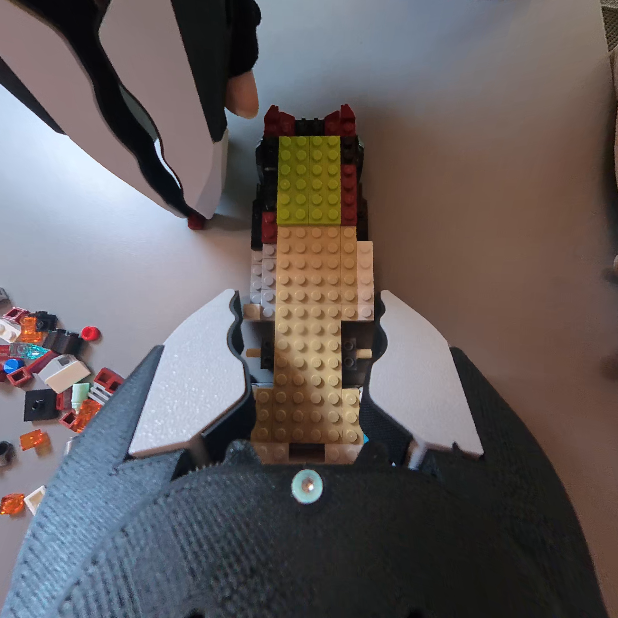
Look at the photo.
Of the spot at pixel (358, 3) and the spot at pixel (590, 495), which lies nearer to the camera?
spot at pixel (590, 495)
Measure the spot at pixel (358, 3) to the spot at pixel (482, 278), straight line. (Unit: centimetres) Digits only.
20.0
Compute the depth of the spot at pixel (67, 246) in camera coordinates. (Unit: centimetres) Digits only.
15.5
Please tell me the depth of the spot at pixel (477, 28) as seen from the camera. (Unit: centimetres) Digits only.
16.8
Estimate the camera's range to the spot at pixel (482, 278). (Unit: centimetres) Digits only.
14.6
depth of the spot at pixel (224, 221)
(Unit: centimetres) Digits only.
15.5
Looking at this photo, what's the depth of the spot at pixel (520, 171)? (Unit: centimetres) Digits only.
15.4
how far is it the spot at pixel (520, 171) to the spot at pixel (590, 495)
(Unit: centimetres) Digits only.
17.7
